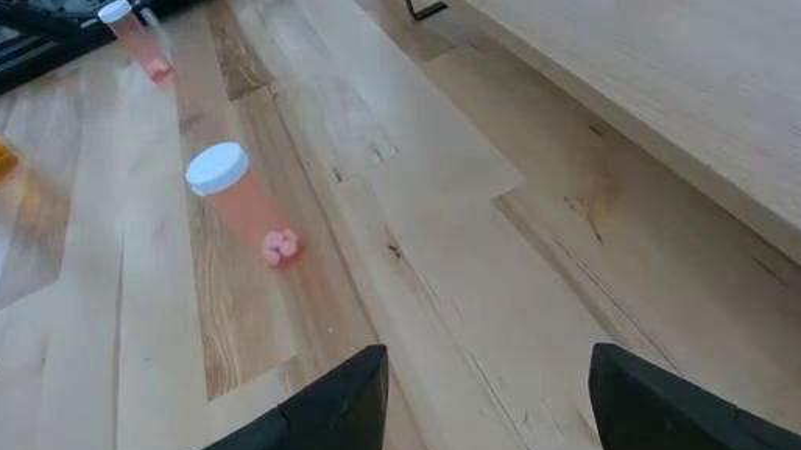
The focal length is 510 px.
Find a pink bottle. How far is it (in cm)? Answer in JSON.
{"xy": [223, 181], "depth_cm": 21.6}
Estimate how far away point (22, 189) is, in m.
0.403
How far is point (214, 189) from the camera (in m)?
0.217
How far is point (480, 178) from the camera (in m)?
0.260
